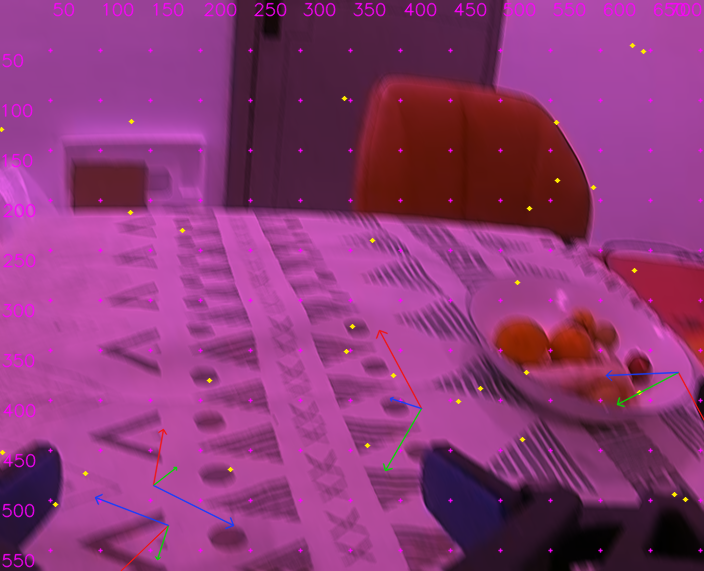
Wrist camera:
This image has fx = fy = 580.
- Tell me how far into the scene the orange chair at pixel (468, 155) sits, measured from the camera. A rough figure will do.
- Roughly 103 cm from the viewpoint.
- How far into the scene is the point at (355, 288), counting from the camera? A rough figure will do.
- Approximately 54 cm.
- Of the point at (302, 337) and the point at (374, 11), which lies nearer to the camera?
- the point at (302, 337)
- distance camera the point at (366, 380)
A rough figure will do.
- The depth is 42 cm.
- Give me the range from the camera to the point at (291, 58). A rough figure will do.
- 177 cm from the camera.
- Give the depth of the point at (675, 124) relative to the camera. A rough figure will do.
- Approximately 115 cm.
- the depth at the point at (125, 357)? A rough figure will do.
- It's roughly 39 cm from the lens.
